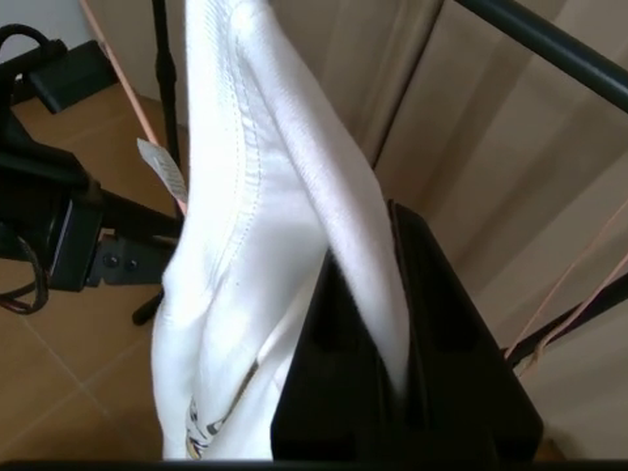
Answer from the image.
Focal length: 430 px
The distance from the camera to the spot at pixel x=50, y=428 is 1106 mm.
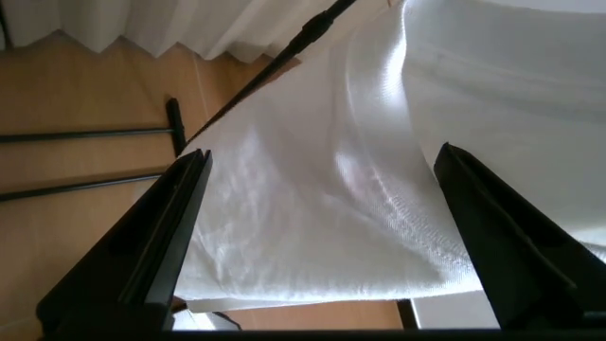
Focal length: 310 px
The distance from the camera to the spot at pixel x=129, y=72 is 1109 mm.
